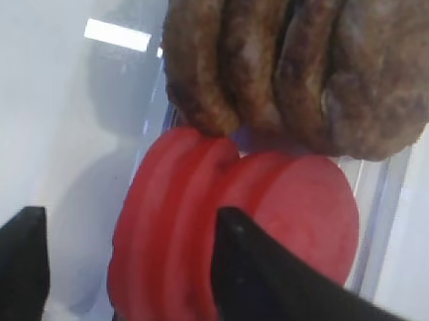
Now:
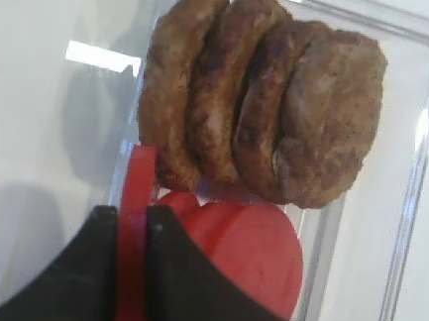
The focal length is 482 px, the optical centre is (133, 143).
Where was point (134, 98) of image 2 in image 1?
hidden
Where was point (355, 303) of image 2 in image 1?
[419, 277]
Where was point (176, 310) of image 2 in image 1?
on the gripper
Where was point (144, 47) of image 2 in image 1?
out of view
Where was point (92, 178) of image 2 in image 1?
[122, 129]
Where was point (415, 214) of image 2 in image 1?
out of view
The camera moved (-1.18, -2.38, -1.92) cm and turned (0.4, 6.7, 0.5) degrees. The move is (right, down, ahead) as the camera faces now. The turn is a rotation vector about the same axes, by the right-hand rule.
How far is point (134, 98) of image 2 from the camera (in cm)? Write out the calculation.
Match in image 1: hidden, so can't triangulate
Depth by eye ≈ 26.3 cm
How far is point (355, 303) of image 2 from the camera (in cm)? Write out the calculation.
Match in image 1: (419, 277)
Lens distortion: small
With the camera's turn undone = (419, 277) rotated by (-0.4, -6.7, -0.5) degrees = (349, 270)
Disparity in y = 270 − 303 = -33 px
Pixels from centre = 270 − 143 = 127 px
Depth = (focal length × move down − pixels from centre × move ahead) / disparity = (482 × (-2.38) − 127 × (-1.92)) / (-33) = (-1147.16 − (-243.84)) / (-33) = -903.32 / (-33) = 27.4 cm
